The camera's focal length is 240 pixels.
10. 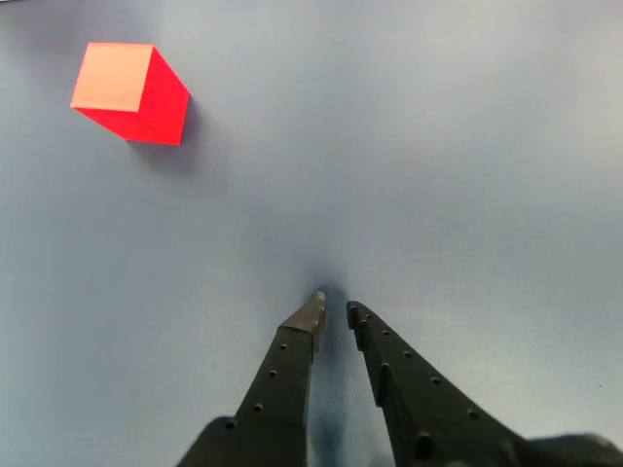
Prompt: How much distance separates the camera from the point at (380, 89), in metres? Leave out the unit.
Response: 0.153

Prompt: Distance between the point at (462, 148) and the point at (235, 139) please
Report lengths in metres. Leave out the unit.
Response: 0.141

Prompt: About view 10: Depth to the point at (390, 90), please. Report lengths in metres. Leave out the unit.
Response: 0.153

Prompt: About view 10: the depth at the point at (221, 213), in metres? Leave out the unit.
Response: 0.147

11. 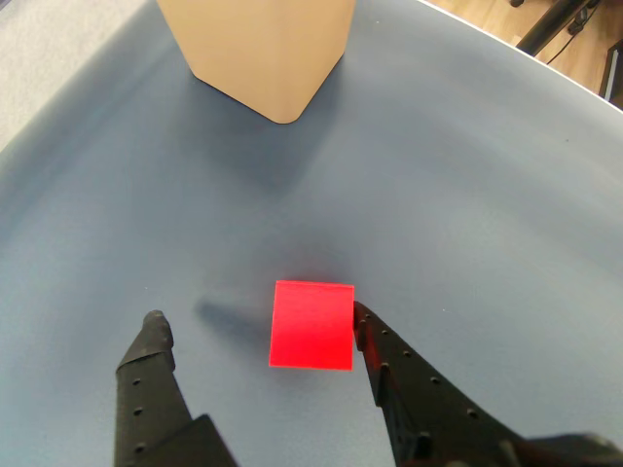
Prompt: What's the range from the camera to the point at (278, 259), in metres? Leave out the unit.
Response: 0.143

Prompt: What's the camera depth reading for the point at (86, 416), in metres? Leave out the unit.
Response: 0.129

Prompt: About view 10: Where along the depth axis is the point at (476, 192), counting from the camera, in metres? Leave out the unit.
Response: 0.143

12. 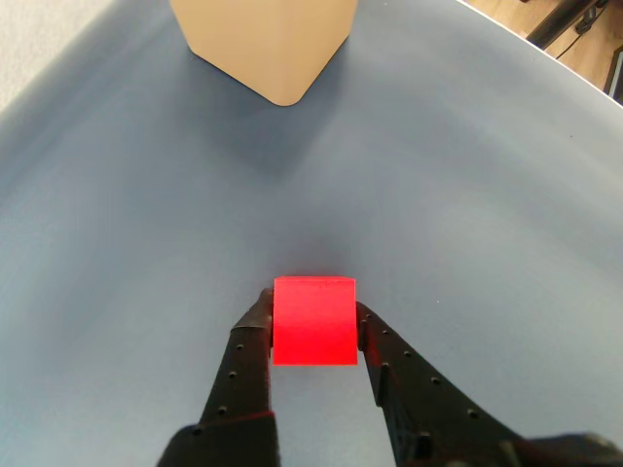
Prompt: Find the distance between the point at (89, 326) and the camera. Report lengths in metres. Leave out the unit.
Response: 0.138

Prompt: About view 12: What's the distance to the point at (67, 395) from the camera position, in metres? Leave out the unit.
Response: 0.133

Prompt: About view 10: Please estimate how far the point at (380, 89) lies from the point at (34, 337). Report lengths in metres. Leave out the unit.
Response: 0.265

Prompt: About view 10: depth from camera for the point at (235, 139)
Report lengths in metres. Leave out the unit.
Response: 0.152

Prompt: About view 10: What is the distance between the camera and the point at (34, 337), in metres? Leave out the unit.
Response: 0.144

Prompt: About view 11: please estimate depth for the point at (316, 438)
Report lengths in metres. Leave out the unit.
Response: 0.130

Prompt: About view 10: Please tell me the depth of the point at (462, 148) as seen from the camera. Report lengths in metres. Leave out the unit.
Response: 0.146

